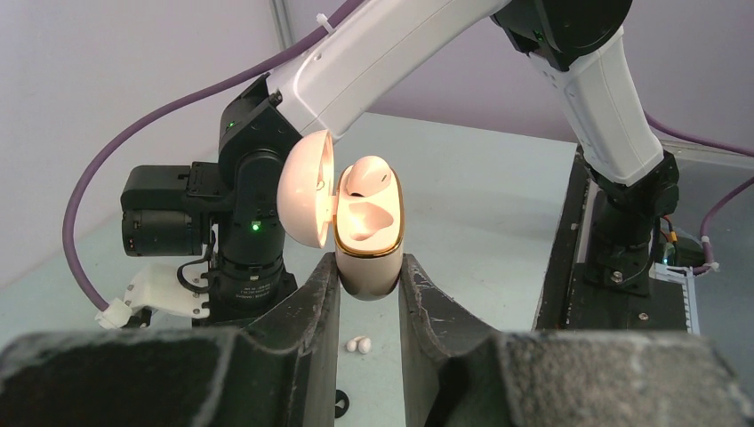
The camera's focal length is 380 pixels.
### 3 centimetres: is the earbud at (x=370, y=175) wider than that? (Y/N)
N.

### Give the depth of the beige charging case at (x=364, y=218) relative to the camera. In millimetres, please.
122 millimetres.

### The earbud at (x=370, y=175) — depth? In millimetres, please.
130 millimetres.

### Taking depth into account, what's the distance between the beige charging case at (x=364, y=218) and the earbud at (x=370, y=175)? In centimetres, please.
1.7 centimetres.

